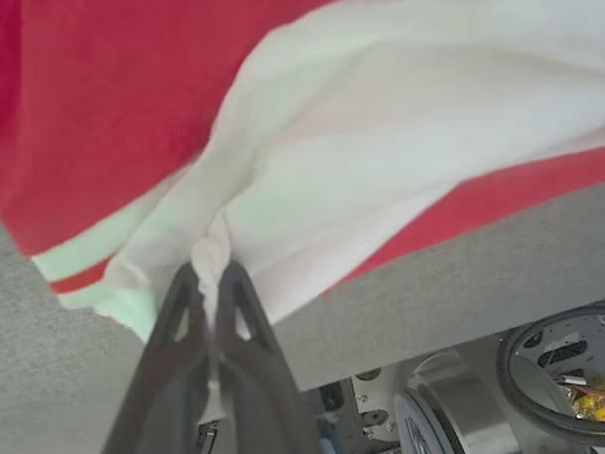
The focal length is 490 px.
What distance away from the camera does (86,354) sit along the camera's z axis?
180 mm

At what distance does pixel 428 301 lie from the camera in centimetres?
20.0

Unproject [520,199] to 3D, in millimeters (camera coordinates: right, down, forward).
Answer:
(68, -9, 166)

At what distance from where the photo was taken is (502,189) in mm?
159

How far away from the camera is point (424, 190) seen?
0.464ft

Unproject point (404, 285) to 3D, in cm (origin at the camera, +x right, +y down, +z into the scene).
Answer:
(3.7, 2.2, 19.4)

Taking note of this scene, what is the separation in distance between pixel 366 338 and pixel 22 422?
0.146 meters

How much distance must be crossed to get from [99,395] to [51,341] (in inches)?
1.37

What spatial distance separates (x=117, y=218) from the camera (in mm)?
129

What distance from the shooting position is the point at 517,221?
18.7cm

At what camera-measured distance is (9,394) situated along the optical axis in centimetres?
18.3

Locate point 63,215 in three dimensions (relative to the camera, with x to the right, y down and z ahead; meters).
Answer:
(-0.065, -0.003, 0.126)

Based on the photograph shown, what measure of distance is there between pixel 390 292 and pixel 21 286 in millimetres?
134

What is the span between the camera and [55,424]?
0.197 meters

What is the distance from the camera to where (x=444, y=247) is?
188 millimetres
